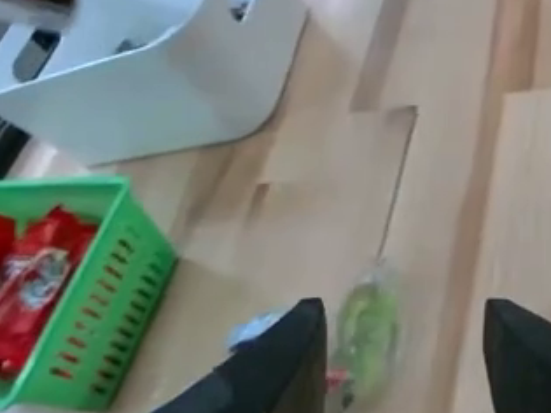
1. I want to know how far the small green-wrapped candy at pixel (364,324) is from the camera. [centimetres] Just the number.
23.1
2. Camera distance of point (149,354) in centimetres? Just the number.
29.0
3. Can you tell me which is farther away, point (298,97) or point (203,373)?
point (298,97)
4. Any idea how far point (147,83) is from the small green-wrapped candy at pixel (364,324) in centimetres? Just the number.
17.6
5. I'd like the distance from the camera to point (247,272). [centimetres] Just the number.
28.5
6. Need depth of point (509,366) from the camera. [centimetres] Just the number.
8.6
